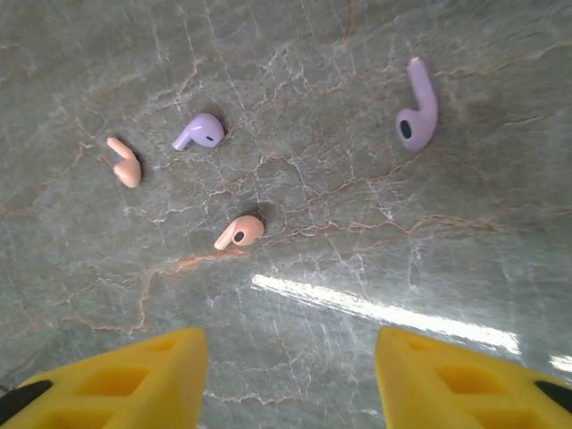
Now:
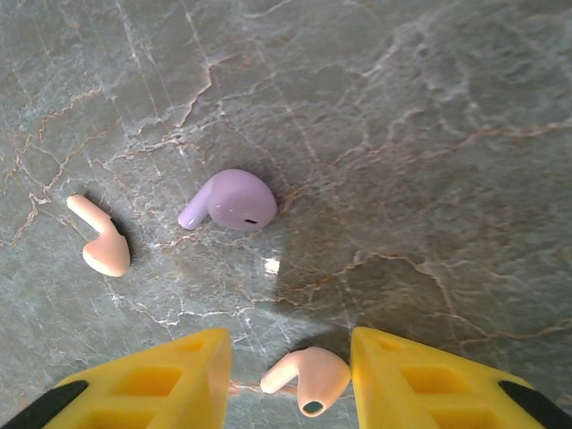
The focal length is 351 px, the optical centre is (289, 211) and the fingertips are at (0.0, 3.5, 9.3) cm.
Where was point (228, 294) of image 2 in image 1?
[196, 193]
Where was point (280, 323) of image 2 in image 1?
[223, 206]
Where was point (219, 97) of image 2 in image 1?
[200, 79]
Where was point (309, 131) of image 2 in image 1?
[241, 95]
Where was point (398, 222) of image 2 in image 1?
[279, 138]
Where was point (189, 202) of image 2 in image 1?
[180, 135]
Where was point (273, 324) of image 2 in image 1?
[220, 208]
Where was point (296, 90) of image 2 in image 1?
[236, 75]
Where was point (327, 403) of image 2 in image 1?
[246, 233]
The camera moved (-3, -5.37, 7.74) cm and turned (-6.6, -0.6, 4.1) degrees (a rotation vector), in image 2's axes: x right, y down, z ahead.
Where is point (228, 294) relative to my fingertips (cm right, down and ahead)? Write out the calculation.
In image 1: (196, 193)
Lens distortion: small
Without the rotation = (196, 193) rotated by (6.6, 0.6, -4.1) degrees = (196, 159)
Parallax in y = 159 − 294 = -135 px
Pixels from centre = 159 − 211 = -52 px
Depth = (focal length × move down − pixels from centre × move ahead) / parallax = (351 × (-5.37) − (-52) × 7.74) / (-135) = (-1884.87 − (-402.48)) / (-135) = -1482.39 / (-135) = 11.0 cm
Right of the camera = (x − centre x) × depth / focal length = (228 − 289) × 11.0 / 351 = -1.9 cm
Down from the camera = (y − centre y) × depth / focal length = (294 − 211) × 11.0 / 351 = 2.6 cm
Offset = (right, down, depth) − fingertips = (-1.9, 2.6, 11.0) − (0.0, 3.5, 9.3) = (-1.9, -0.9, 1.7) cm
Between the fingers? no
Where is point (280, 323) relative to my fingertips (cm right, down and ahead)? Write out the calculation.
In image 1: (223, 206)
Lens distortion: small
Without the rotation = (223, 206) rotated by (6.6, 0.6, -4.1) degrees = (225, 170)
Parallax in y = 170 − 323 = -153 px
Pixels from centre = 170 − 211 = -41 px
Depth = (focal length × move down − pixels from centre × move ahead) / parallax = (351 × (-5.37) − (-41) × 7.74) / (-153) = (-1884.87 − (-317.34)) / (-153) = -1567.53 / (-153) = 10.2 cm
Right of the camera = (x − centre x) × depth / focal length = (280 − 289) × 10.2 / 351 = -0.3 cm
Down from the camera = (y − centre y) × depth / focal length = (323 − 211) × 10.2 / 351 = 3.3 cm
Offset = (right, down, depth) − fingertips = (-0.3, 3.3, 10.2) − (0.0, 3.5, 9.3) = (-0.3, -0.2, 0.9) cm
Between the fingers? maybe
